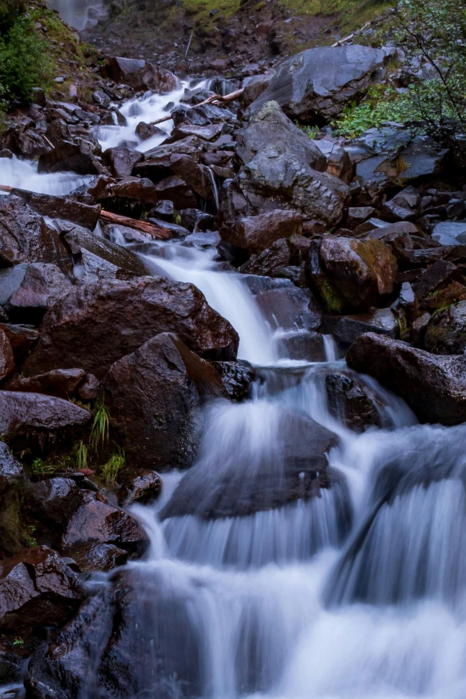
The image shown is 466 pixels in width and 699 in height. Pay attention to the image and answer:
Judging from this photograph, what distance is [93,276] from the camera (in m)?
9.24

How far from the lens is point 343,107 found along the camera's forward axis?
1796 centimetres

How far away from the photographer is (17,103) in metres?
17.1

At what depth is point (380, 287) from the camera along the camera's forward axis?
33.9 ft

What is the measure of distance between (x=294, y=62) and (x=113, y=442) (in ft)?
47.1

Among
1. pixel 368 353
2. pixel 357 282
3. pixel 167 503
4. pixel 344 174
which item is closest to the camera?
pixel 167 503

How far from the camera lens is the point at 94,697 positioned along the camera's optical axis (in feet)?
16.6

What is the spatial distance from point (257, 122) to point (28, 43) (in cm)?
510

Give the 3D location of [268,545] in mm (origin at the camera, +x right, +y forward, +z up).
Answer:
(286, 6704, -1585)

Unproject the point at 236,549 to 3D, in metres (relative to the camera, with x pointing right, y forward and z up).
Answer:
(0.03, 6.62, -1.59)

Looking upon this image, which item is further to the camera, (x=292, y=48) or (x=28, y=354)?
(x=292, y=48)

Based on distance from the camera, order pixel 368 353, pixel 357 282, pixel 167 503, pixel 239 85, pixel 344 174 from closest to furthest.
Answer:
pixel 167 503 → pixel 368 353 → pixel 357 282 → pixel 344 174 → pixel 239 85

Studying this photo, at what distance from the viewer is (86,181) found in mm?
13885

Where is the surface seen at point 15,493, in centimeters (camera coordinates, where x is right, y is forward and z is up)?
(-156, 622, -106)

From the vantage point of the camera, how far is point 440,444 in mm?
7507

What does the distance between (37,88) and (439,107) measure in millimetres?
8626

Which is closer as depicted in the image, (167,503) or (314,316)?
(167,503)

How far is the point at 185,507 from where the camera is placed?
22.8 feet

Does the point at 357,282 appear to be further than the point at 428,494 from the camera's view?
Yes

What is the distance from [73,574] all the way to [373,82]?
586 inches

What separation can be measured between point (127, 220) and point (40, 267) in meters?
3.74

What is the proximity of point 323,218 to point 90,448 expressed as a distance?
21.4ft

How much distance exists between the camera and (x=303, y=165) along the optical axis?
13.8 m
